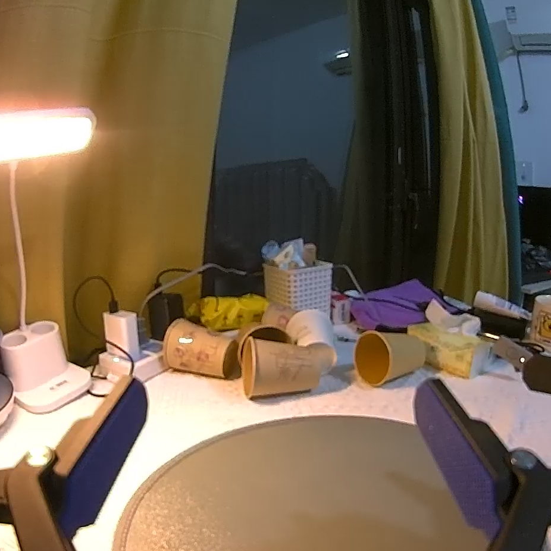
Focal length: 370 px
Question: gripper aperture needed for the plain tan cup at x=386, y=357? In centimeters, please. Don't use digits.
Answer: Six centimetres.

Question: How far apart are the printed brown cup at x=285, y=368 and the round grey mat at x=304, y=543 in real space, point to point? In centimeters, please. Don't use digits.
Answer: Twenty-two centimetres.

